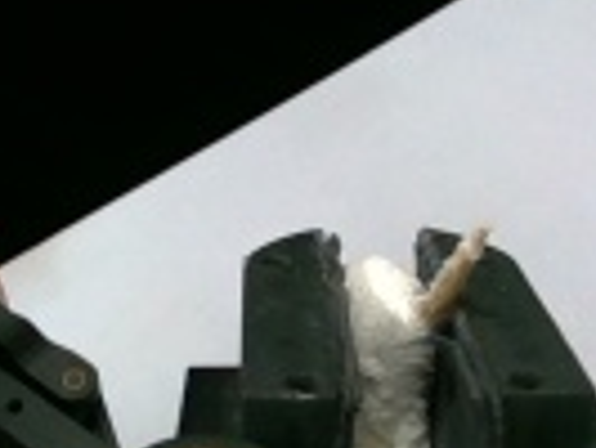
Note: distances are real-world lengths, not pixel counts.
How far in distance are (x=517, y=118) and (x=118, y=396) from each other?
0.194m

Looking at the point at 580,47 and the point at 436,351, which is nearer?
the point at 436,351

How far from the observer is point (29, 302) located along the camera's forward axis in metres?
0.458

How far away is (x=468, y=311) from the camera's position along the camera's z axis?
0.092 m

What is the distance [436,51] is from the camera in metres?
0.485

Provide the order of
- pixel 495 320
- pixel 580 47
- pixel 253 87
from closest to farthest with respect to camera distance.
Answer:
1. pixel 495 320
2. pixel 580 47
3. pixel 253 87

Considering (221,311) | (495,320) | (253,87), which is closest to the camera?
(495,320)

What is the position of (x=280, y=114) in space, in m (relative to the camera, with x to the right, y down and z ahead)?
(-0.009, -0.056, 0.504)

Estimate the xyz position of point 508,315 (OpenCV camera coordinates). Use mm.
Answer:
(19, 9, 90)

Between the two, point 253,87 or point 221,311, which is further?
point 253,87

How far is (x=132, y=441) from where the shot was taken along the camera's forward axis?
341 mm

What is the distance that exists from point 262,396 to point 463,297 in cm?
2.5

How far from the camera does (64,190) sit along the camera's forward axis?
1006 millimetres

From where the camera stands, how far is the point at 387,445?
9.4 centimetres

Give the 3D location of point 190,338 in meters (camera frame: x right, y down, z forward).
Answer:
(-0.042, 0.045, 0.377)

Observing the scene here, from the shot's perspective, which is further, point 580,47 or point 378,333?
point 580,47

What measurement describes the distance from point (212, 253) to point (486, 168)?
0.122 m

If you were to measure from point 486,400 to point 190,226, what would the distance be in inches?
14.84

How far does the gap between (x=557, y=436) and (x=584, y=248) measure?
0.252 metres

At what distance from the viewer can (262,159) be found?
0.472 m

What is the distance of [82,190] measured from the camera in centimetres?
101.1

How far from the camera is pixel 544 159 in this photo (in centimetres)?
36.9
